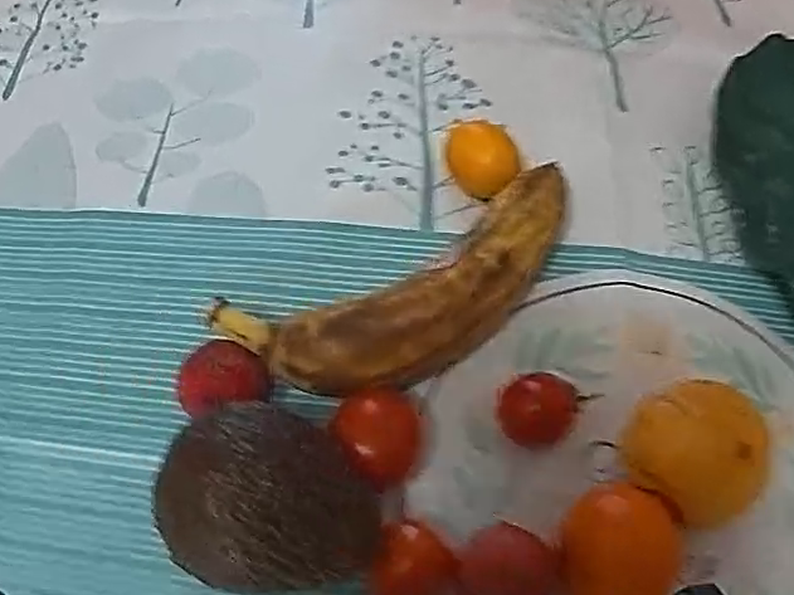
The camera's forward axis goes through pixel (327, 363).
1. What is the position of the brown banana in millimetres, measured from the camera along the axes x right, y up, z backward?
(24, 13, -267)
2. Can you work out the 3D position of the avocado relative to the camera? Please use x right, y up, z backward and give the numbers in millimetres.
(-20, -38, -219)
